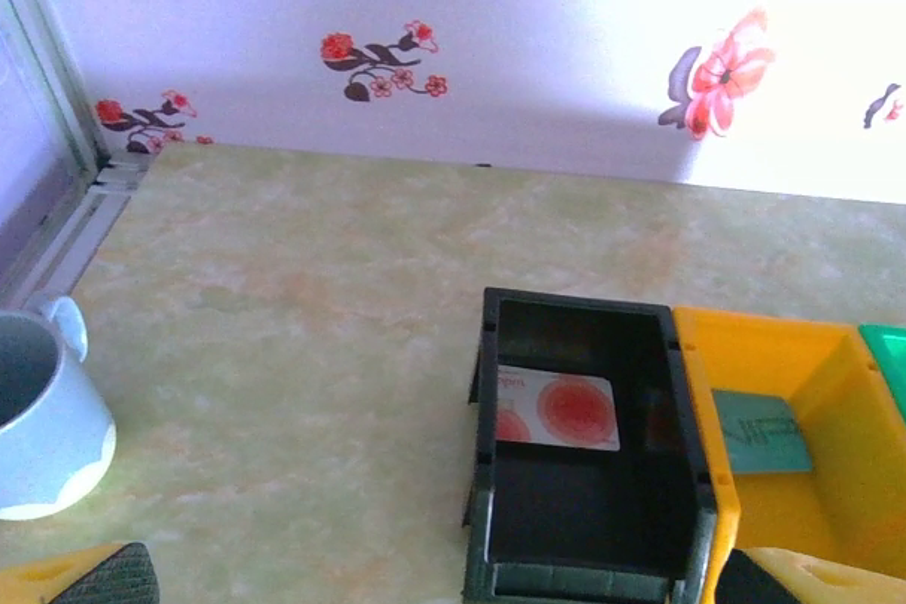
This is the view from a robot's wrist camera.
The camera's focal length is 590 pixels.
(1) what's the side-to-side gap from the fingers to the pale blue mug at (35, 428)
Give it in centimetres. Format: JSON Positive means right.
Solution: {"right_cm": -20.1}
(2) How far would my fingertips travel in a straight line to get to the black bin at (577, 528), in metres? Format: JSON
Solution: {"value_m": 0.280}
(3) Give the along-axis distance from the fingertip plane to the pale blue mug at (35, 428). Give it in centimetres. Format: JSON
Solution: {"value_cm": 16.2}
